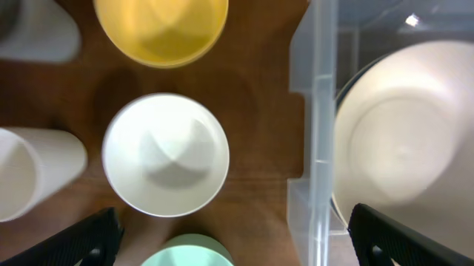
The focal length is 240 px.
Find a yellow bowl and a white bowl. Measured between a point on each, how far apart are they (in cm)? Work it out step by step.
Yellow bowl: at (164, 32), depth ≈ 26.2 cm
White bowl: at (165, 154), depth ≈ 27.7 cm
Gap in the image plane ≈ 13.6 cm
Depth gap = 27.7 - 26.2 = 1.5 cm
Straight-line distance = √(gap in the image plane² + depth gap²) = √(13.6² + 1.5²) = 13.7 cm
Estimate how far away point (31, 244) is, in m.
0.281
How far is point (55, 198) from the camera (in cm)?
27.6
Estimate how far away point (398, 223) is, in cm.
7.5
